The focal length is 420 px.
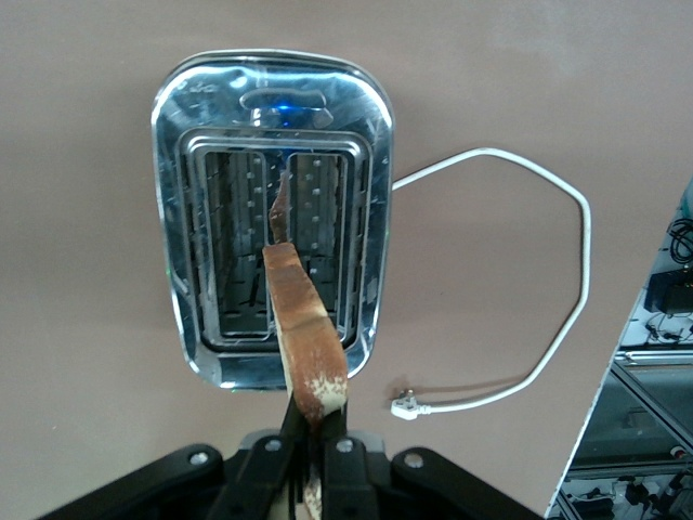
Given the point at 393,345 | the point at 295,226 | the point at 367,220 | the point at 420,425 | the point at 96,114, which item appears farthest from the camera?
the point at 420,425

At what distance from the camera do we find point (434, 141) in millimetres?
448

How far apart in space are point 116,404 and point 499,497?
57.7 cm

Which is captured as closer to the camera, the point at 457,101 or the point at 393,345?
the point at 457,101

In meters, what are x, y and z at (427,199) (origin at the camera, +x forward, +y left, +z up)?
(0.474, -0.088, 0.070)

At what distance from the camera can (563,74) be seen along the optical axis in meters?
0.43

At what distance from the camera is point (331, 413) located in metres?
0.14

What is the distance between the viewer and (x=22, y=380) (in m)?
0.51

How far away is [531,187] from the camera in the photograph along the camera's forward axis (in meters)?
0.48

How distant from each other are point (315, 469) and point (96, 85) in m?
0.41

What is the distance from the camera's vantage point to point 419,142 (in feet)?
1.46

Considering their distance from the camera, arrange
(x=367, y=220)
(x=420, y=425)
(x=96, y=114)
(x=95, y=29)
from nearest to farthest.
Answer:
(x=367, y=220)
(x=95, y=29)
(x=96, y=114)
(x=420, y=425)

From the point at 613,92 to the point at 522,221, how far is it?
6.46 inches

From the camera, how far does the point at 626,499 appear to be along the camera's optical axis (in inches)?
72.48

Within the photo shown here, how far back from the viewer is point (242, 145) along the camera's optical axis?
254mm

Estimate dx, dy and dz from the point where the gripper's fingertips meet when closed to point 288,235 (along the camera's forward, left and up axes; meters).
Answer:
(0.126, 0.031, 0.078)

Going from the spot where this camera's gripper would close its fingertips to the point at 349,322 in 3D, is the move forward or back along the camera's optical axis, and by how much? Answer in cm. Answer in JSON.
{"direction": "forward", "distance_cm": 15.8}

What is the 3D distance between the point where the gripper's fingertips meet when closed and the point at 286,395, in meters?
0.43

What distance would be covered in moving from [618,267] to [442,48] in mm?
366

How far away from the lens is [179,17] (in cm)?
37.5

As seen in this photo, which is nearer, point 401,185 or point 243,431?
point 401,185

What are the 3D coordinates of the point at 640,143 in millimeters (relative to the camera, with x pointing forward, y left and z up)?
(476, -334, 136)

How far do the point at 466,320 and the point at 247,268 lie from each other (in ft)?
1.07

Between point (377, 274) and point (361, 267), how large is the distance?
1.4cm

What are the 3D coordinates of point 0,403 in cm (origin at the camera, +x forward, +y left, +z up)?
(52.1, 43.7, -17.8)

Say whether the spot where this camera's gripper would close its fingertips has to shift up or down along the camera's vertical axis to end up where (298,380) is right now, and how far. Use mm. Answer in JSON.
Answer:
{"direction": "up", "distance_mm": 21}

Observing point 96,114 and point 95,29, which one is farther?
point 96,114
